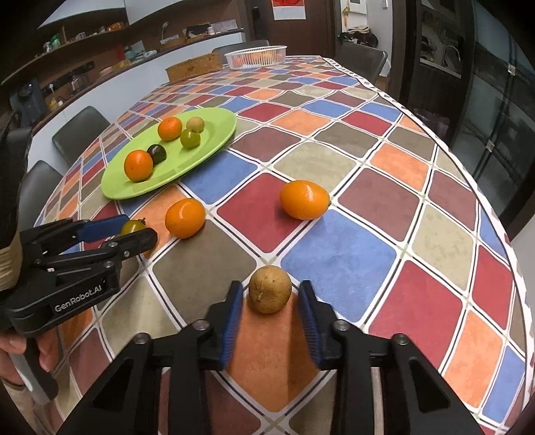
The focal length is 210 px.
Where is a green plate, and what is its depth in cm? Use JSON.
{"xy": [220, 121], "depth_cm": 26.2}
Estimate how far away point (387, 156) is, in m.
0.204
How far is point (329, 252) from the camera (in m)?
0.144
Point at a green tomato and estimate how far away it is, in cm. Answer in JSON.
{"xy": [190, 139], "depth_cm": 23.0}
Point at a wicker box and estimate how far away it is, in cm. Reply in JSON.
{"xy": [205, 64], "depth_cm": 65.9}
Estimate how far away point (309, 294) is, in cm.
10.4
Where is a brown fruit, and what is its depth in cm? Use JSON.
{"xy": [270, 284], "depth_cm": 11.0}
